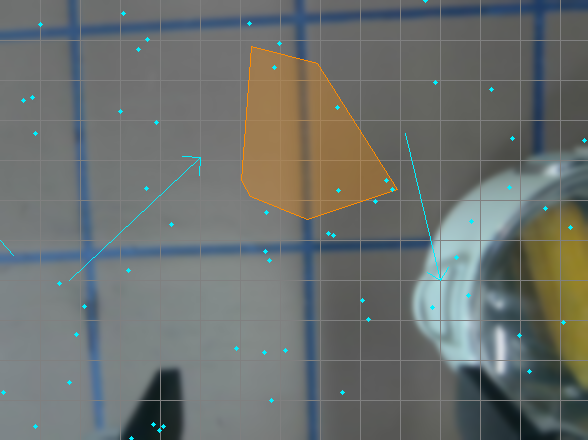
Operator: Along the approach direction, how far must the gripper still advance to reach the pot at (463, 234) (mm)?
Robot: 229 millimeters
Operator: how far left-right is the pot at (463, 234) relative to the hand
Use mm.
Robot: right 145 millimeters
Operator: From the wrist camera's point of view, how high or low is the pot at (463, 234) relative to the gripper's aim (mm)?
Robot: up 18 millimeters
